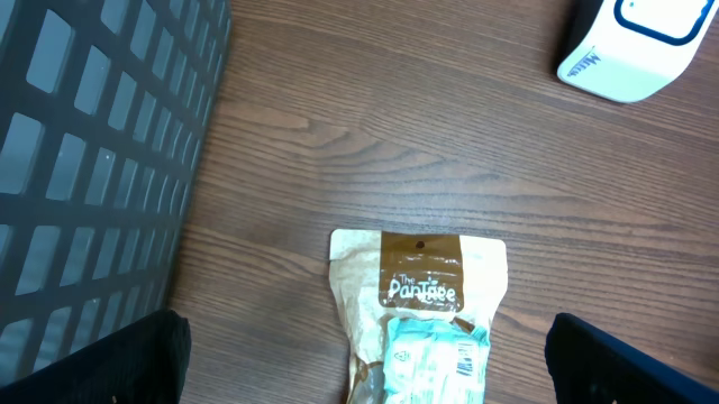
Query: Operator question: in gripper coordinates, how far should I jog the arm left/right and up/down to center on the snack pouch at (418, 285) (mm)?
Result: It's 47 millimeters to the right and 118 millimeters down.
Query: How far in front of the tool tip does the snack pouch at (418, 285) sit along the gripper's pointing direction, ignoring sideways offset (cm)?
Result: It's 16.5 centimeters.
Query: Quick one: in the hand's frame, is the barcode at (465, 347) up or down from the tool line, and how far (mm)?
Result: For the arm to point straight at the barcode at (465, 347), its up/down shift in gripper coordinates is 144 millimeters down.
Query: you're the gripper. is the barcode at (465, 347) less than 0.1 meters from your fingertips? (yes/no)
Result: No.
